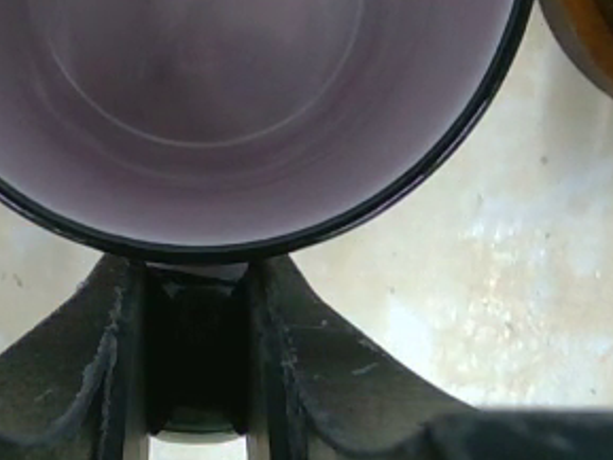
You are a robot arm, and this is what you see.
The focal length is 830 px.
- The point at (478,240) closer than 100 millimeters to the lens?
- nope
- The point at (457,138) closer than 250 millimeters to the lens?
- yep
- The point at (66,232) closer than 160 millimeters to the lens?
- yep
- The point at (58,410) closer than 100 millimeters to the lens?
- yep
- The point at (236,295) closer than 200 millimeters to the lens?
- yep
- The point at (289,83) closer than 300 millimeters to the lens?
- yep
